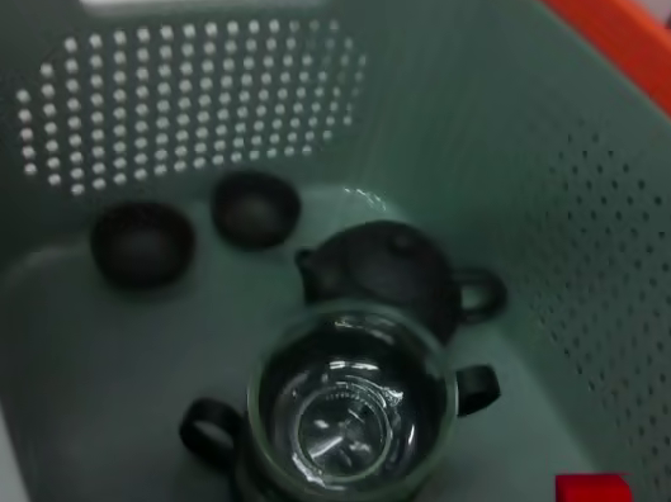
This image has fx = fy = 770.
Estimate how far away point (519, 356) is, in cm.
42.4
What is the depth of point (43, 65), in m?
0.311
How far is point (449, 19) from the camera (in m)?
0.387
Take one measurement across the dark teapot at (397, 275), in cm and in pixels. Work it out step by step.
Actual span: about 10.9 cm
Edges: (314, 250), (501, 307)
Span in the image = sqrt((501 - 314)^2 + (307 - 250)^2) = 195 px
